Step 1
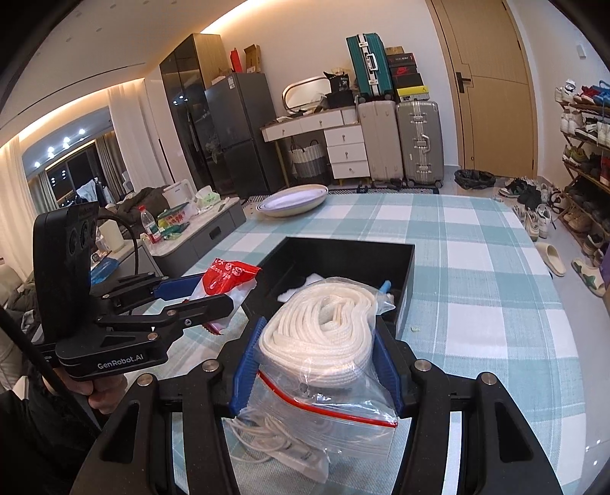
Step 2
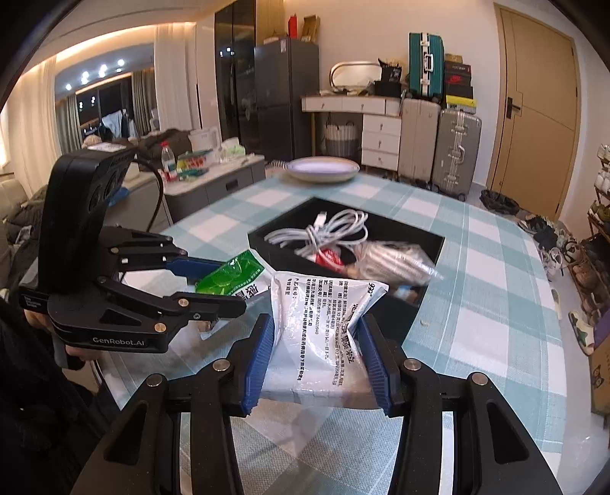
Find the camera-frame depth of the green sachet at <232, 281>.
Approx. 0.18 meters.
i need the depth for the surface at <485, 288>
Approx. 0.26 meters.
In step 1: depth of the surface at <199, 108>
Approx. 2.12 meters.
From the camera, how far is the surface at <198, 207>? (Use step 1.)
Approx. 1.25 meters.
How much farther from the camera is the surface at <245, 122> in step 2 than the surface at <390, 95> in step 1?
0.98 meters.
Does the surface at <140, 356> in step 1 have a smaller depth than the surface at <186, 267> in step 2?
Yes.
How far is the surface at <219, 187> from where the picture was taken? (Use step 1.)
Approx. 2.79 meters.
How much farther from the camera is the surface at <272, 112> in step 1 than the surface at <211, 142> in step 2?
0.97 meters.
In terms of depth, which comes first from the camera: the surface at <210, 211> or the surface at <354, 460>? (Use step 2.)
The surface at <354, 460>.
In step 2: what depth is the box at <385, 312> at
Approx. 0.17 meters.
